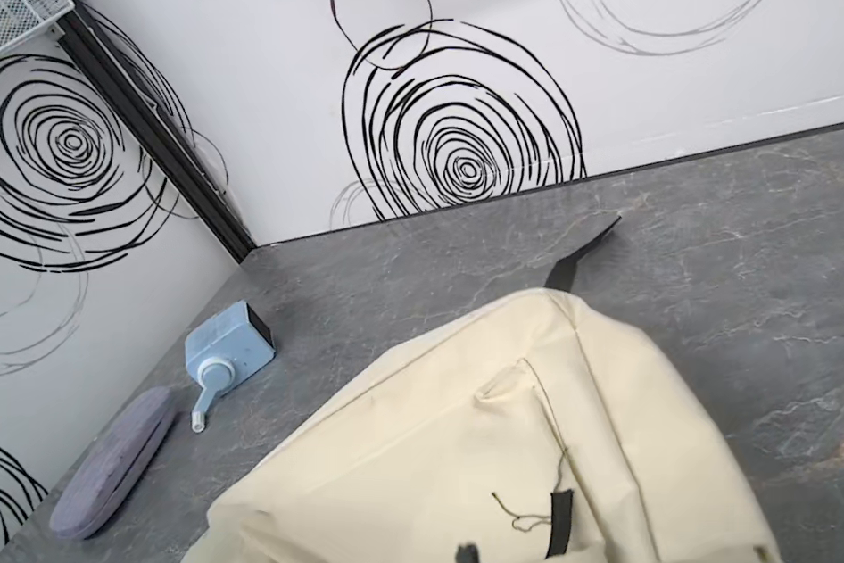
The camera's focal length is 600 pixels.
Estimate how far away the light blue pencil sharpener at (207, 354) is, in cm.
62.6
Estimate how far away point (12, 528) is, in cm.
68.8
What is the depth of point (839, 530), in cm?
29.1
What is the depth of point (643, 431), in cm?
30.3
